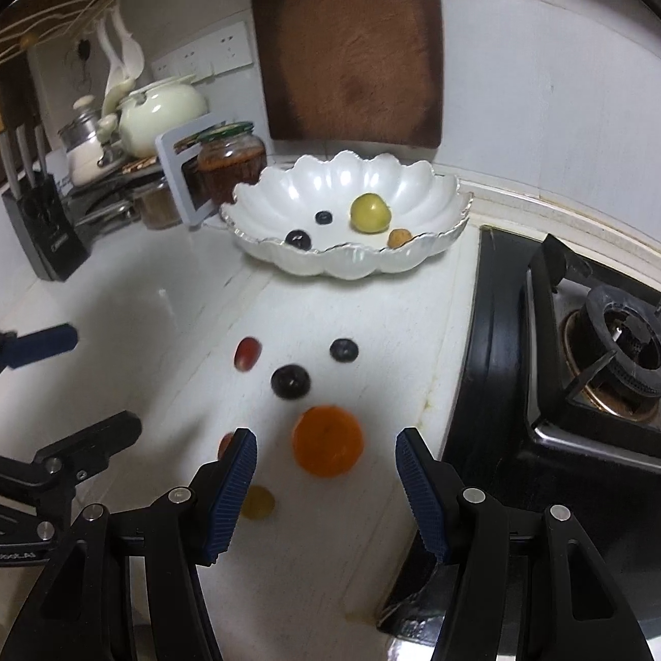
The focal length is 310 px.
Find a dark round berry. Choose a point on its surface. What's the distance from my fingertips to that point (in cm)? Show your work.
Where the fingertips would meet: pixel (328, 436), depth ≈ 12.9 cm
Dark round berry: pixel (291, 380), depth ≈ 21.7 cm
Ahead = object depth - fingertip depth = 21.7 - 12.9 = 8.8 cm
Right of the fingertips ≈ -2.5 cm
Down from the fingertips ≈ -1.5 cm
Straight-line distance = √(ahead² + right² + down²) = √(8.8² + (-2.5)² + (-1.5)²) = 9.3 cm
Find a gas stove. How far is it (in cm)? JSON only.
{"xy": [594, 393], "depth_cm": 17.6}
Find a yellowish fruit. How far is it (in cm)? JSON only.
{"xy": [370, 216], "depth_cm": 32.7}
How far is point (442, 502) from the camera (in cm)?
7.3
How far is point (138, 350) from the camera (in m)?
0.285
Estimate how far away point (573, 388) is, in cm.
14.8
